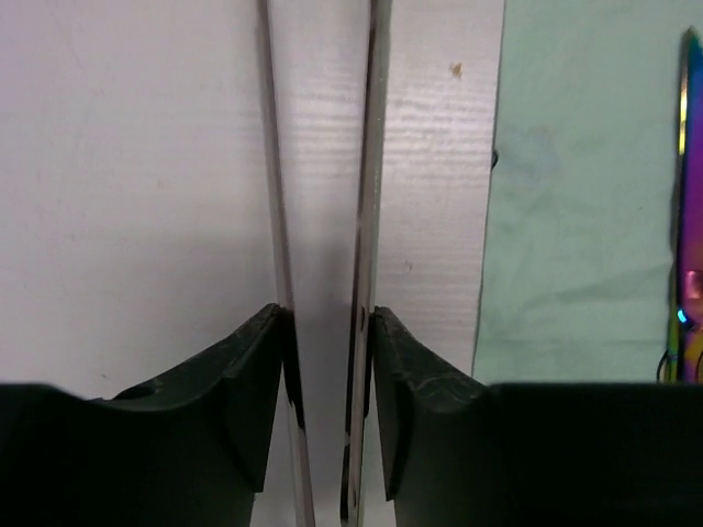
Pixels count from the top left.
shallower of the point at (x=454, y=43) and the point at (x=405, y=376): the point at (x=405, y=376)
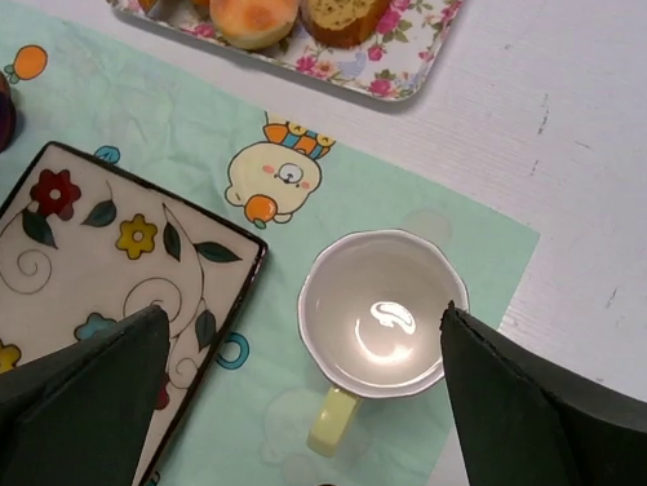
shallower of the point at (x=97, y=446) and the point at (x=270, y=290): the point at (x=97, y=446)
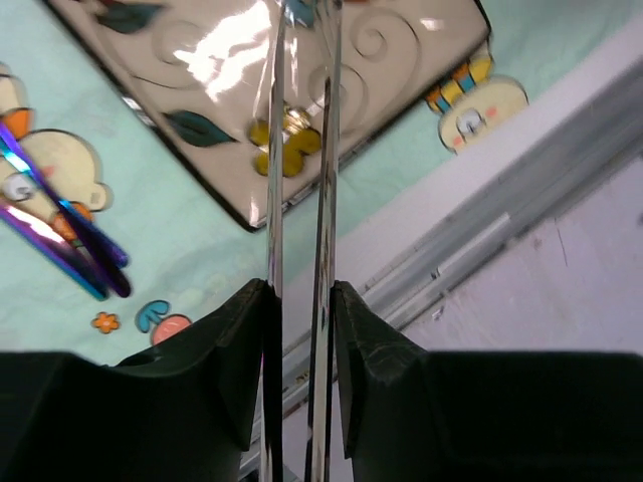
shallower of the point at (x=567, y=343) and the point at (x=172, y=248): the point at (x=172, y=248)
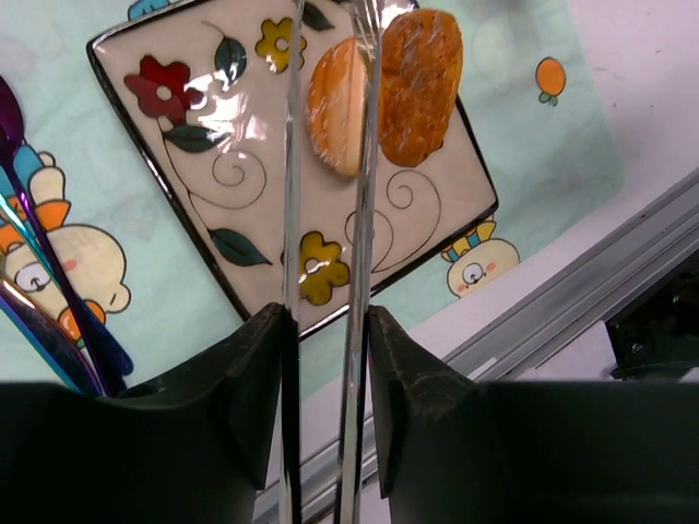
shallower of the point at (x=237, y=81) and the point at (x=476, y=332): the point at (x=237, y=81)
